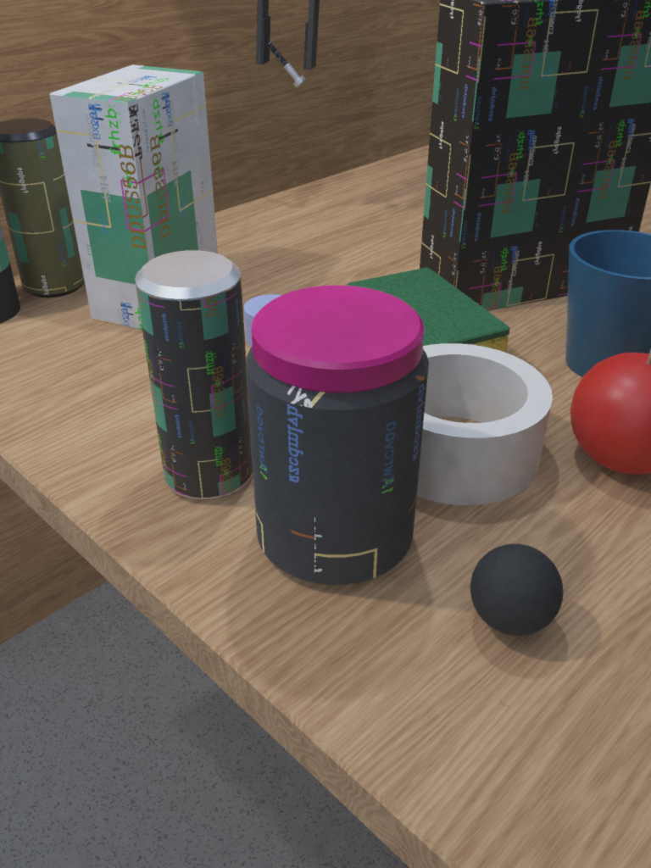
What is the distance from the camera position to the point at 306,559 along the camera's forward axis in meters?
0.394

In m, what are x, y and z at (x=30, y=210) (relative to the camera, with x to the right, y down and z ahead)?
(-0.232, -0.175, 0.626)

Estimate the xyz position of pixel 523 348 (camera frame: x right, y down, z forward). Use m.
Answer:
(0.150, -0.065, 0.607)

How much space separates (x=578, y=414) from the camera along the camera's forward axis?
0.469 meters

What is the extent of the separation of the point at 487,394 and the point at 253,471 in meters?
0.186

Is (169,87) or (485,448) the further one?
(169,87)

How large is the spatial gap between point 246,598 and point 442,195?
0.369 meters

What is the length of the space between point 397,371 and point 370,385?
14 mm

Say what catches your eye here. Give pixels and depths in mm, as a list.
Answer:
- can [38, 208]: 627 mm
- cup [608, 297]: 523 mm

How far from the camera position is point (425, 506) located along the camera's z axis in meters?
0.459

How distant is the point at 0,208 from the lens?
3.111ft

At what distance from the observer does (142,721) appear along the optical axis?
112.6 centimetres

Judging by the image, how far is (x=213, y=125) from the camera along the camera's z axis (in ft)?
3.648

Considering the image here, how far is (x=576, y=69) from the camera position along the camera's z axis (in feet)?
1.853

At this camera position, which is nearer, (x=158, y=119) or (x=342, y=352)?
(x=342, y=352)

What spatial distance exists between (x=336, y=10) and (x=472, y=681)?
3.624 feet

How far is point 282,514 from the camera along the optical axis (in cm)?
38.5

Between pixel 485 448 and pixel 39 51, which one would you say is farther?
pixel 39 51
